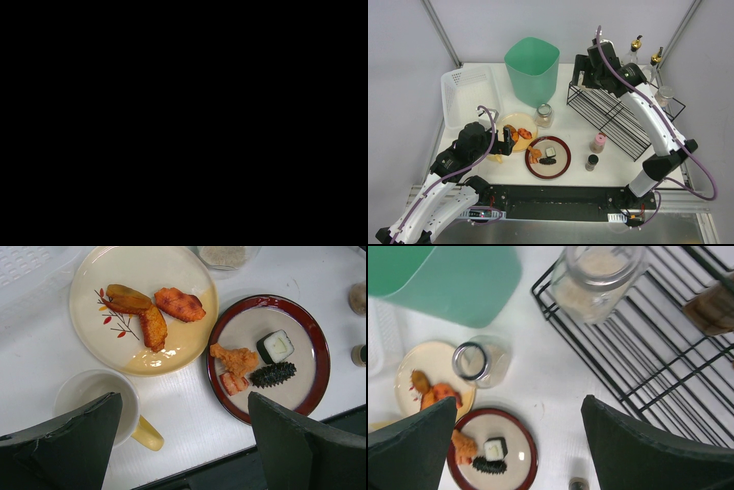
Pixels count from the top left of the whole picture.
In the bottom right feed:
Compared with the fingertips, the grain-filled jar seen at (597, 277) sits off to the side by 3in to the right.
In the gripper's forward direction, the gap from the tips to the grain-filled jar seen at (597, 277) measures 4in.
